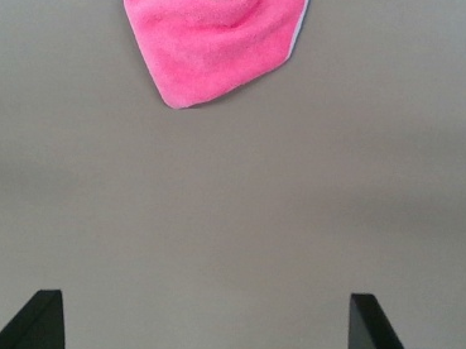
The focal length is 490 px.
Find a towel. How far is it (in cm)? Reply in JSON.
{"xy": [205, 42], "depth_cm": 54.1}
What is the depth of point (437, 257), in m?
0.616
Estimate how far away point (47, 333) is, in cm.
13.8
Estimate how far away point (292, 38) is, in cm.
55.3
